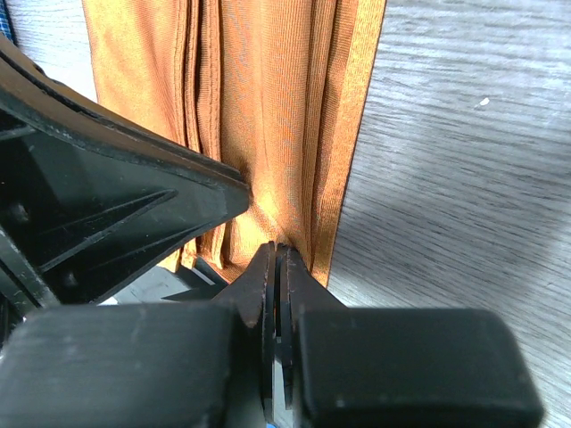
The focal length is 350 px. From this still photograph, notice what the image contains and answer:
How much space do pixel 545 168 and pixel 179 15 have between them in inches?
5.62

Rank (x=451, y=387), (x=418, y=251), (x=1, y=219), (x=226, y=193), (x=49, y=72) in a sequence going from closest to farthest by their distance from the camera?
(x=451, y=387), (x=1, y=219), (x=418, y=251), (x=226, y=193), (x=49, y=72)

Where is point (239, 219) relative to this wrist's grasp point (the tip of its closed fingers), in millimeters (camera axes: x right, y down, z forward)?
(-20, -15, 20)

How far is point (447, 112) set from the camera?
9.3 centimetres

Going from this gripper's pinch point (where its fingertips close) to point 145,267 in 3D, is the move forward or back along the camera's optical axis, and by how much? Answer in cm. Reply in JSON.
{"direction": "back", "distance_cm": 2.0}

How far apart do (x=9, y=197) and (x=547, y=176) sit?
141 millimetres

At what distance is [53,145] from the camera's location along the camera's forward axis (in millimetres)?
95

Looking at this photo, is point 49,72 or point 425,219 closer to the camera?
point 425,219

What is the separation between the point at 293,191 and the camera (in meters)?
0.132

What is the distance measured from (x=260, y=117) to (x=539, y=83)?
8.9 centimetres

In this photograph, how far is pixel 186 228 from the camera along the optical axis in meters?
0.138

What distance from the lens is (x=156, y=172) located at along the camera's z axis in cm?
11.7

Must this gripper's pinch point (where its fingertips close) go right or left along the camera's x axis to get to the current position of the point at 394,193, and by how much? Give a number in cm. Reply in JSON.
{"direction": "right", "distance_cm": 3.7}

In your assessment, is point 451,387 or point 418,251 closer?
point 451,387

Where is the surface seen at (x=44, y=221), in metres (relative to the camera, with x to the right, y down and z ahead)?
(-0.075, 0.002, 0.107)

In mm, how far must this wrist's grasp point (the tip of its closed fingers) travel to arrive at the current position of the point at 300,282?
49

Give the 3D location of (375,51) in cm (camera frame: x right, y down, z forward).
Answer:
(2.6, -4.7, 10.1)

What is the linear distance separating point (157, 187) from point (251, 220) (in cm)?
5.2

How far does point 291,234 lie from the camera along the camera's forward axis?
14.3 cm

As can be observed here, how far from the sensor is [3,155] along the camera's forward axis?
0.296 ft

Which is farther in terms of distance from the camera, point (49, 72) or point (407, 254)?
point (49, 72)

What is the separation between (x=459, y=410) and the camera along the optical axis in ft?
0.095

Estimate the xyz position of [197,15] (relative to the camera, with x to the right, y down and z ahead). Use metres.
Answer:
(-0.036, -0.081, 0.141)

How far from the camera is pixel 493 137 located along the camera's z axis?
88mm

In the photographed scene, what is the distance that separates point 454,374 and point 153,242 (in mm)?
122

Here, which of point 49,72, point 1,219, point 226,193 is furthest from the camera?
point 49,72

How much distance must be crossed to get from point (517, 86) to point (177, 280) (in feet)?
0.726
